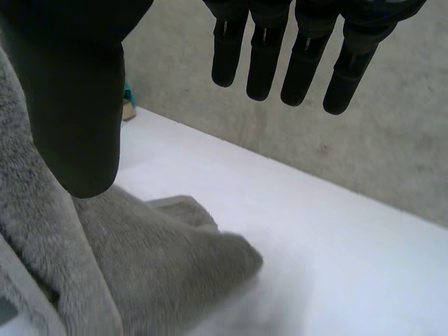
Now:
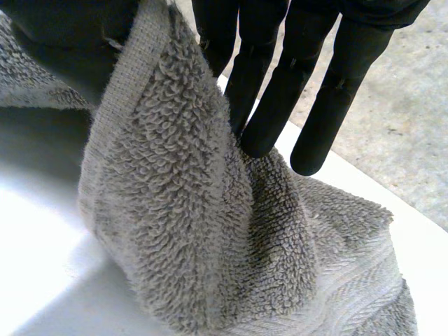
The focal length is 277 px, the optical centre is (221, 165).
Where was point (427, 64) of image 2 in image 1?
[435, 103]
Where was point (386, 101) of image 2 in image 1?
[406, 142]
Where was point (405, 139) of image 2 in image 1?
[437, 173]
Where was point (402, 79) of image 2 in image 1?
[415, 120]
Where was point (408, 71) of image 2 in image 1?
[419, 112]
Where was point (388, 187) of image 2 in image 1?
[435, 221]
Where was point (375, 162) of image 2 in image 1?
[414, 199]
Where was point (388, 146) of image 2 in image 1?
[422, 182]
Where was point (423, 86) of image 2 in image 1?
[438, 123]
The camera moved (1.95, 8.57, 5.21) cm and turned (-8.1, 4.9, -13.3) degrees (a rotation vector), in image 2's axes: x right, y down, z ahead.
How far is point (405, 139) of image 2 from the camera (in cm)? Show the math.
Same point in image 1: (437, 173)
Lens distortion: small
Corrected for the turn = (437, 173) rotated by (8.1, -4.9, 13.3) degrees = (398, 179)
Disparity in y = 179 - 139 = 40 px
Pixels from centre = 179 - 165 = 14 px
Depth = (focal length × move down - pixels from centre × move ahead) / disparity = (277 × 8.57 - 14 × 5.21) / 40 = (2373.89 - 72.94) / 40 = 2300.95 / 40 = 57.5 cm
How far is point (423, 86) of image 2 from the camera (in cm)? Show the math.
Same point in image 1: (438, 123)
Lens distortion: small
Corrected for the turn = (438, 123) rotated by (8.1, -4.9, 13.3) degrees = (414, 133)
Disparity in y = 133 - 86 = 47 px
Pixels from centre = 133 - 165 = -32 px
Depth = (focal length × move down - pixels from centre × move ahead) / disparity = (277 × 8.57 - (-32) × 5.21) / 47 = (2373.89 - (-166.72)) / 47 = 2540.61 / 47 = 54.1 cm
